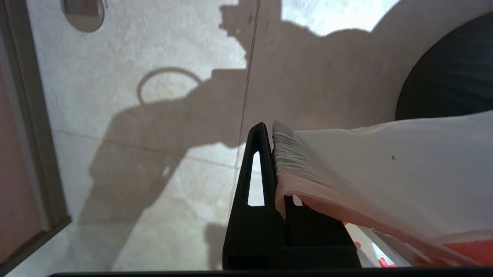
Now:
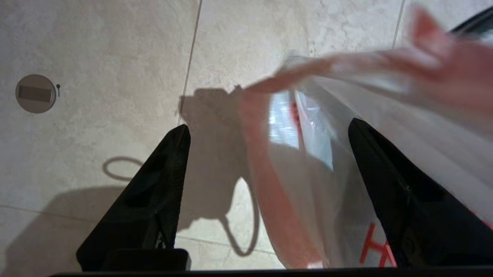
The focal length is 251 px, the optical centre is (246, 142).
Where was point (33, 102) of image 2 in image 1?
[82, 18]
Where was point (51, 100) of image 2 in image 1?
[99, 14]
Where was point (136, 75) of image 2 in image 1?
out of view
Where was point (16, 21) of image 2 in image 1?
out of view
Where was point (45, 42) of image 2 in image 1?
out of view
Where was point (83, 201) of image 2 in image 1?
[154, 132]
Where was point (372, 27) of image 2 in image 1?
out of view
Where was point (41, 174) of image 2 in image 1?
[108, 103]
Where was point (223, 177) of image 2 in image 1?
[311, 106]
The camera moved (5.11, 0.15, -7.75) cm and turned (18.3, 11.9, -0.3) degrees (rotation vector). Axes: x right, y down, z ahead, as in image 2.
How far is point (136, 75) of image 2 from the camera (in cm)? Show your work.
Same point in image 1: out of view, so can't triangulate
Depth by eye ≈ 38.3 cm
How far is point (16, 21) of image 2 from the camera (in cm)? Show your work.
Same point in image 1: out of view, so can't triangulate
Depth by eye ≈ 37.2 cm
